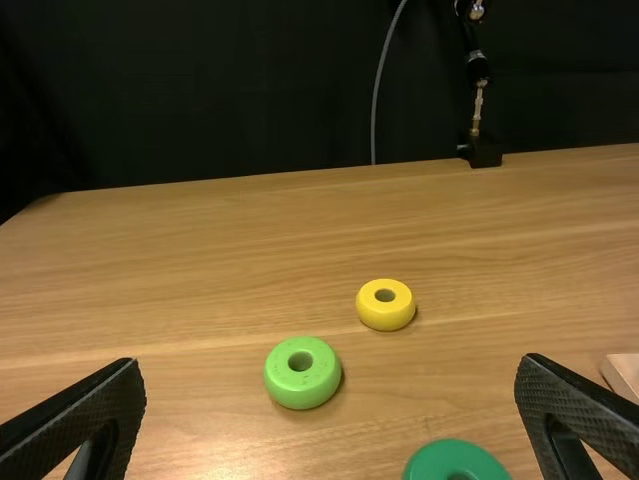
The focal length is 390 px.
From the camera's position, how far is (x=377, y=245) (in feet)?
1.364

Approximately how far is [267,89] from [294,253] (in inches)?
13.92

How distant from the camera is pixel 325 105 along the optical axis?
26.08 inches

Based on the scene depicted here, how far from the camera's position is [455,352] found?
286 millimetres

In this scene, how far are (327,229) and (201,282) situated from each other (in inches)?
6.03

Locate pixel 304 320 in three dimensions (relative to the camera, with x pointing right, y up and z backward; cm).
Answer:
(-1.6, -6.9, -32.6)

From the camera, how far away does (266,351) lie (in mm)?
299

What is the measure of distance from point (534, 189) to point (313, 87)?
373 mm

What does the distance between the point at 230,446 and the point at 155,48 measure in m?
0.590

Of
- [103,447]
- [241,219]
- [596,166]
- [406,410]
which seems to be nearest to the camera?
[103,447]

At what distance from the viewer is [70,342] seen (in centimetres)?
32.0

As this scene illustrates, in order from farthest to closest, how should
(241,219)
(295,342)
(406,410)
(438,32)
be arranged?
(438,32) → (241,219) → (295,342) → (406,410)

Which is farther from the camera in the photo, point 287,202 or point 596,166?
point 596,166

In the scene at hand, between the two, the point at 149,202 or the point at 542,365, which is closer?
the point at 542,365

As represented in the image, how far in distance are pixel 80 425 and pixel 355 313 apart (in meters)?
0.277

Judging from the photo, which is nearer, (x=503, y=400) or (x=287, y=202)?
(x=503, y=400)

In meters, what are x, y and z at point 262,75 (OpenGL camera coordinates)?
(-0.098, 0.263, -0.630)

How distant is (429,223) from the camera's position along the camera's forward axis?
44.8cm

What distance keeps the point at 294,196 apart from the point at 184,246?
0.163 m

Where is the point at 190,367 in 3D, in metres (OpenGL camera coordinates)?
(-0.099, -0.096, -0.290)

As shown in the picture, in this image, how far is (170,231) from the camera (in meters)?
0.471

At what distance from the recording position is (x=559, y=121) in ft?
2.319

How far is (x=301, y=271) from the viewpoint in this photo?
38.5cm
